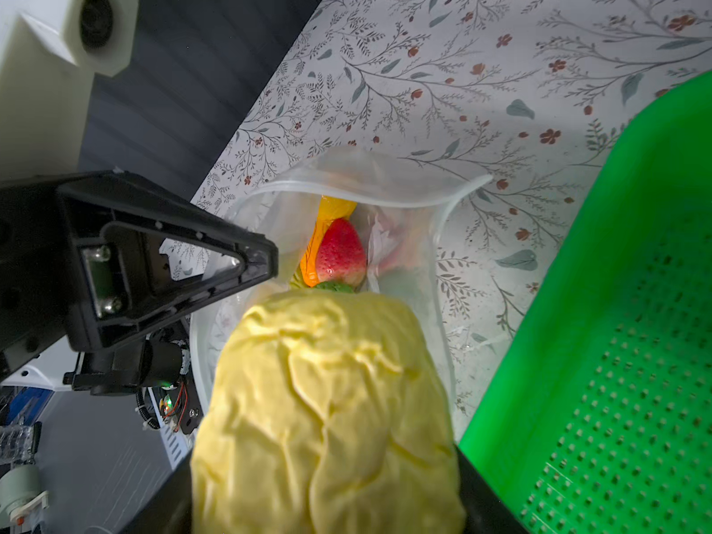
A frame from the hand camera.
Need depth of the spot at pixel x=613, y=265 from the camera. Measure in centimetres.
About 24.8 cm.
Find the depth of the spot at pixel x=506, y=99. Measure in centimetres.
About 34.9 cm.
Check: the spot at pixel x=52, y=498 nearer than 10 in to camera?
No.
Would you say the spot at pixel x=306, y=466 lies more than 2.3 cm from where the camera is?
Yes.
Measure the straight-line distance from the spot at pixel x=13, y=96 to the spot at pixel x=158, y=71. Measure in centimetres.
About 54.0 cm.
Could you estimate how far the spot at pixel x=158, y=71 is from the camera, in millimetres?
About 494 mm.
